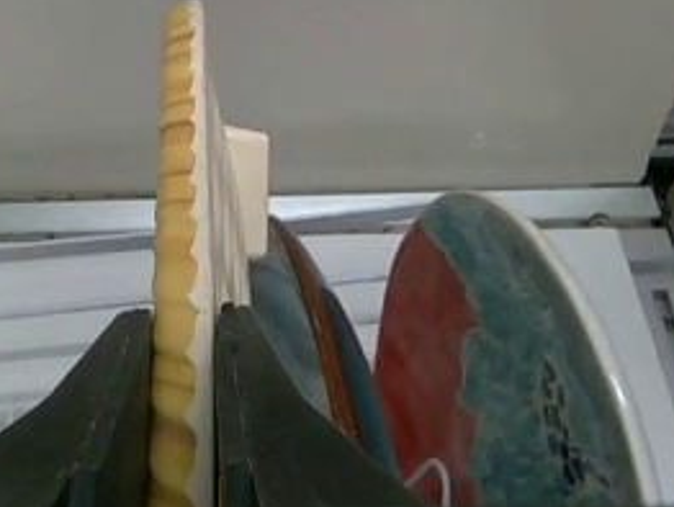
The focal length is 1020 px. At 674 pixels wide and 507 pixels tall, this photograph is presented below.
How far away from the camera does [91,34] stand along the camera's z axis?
1.558 feet

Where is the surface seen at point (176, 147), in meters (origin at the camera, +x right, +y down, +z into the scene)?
(-0.027, -0.017, 0.165)

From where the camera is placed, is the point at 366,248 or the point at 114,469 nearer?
the point at 114,469

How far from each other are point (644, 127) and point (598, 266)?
0.269ft

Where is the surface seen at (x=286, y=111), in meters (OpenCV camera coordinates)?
(-0.027, -0.074, 0.530)

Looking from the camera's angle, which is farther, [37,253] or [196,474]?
[37,253]

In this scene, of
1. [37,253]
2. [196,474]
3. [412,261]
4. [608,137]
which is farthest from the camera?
[608,137]

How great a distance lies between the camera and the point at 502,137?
558 millimetres

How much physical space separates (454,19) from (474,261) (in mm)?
194

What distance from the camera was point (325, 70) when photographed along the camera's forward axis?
1.672ft

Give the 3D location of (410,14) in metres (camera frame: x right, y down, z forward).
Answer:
(0.034, -0.115, 0.488)

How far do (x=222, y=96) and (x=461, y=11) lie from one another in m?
0.126

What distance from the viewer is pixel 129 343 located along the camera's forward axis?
12.4 cm

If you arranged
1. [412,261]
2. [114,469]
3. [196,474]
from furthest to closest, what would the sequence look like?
[412,261] → [196,474] → [114,469]

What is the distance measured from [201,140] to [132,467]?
7.1cm

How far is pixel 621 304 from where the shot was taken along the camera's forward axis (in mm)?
528

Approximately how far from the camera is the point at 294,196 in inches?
22.03

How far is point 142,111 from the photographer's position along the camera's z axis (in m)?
0.518

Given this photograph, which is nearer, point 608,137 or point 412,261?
point 412,261

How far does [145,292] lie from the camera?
20.12 inches

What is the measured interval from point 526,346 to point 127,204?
0.951ft

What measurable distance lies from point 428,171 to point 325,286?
310mm

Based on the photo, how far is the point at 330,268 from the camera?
529 millimetres
